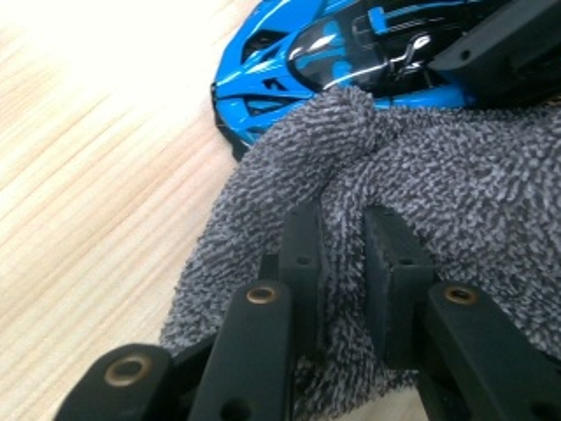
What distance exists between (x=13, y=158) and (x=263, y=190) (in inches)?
5.31

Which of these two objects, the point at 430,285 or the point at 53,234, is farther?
the point at 53,234

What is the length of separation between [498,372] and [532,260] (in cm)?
3.5

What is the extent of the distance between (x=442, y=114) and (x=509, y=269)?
0.059m

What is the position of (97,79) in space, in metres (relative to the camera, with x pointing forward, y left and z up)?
(0.178, 0.083, 0.060)

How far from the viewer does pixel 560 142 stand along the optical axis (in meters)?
0.072

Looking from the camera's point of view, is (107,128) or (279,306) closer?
(279,306)

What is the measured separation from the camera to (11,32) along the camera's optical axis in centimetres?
19.9

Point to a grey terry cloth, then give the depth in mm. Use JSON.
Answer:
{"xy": [493, 202], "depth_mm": 75}

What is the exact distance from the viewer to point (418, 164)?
86mm

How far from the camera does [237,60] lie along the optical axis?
146 mm

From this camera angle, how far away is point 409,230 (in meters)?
0.077

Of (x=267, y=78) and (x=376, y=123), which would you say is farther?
(x=267, y=78)

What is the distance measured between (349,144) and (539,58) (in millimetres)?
60

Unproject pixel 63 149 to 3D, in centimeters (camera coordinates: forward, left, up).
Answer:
(16.6, 9.1, 2.6)

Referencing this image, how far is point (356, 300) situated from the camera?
0.080 metres

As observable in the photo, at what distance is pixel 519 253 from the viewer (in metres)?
0.073

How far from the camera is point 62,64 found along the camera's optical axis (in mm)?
185
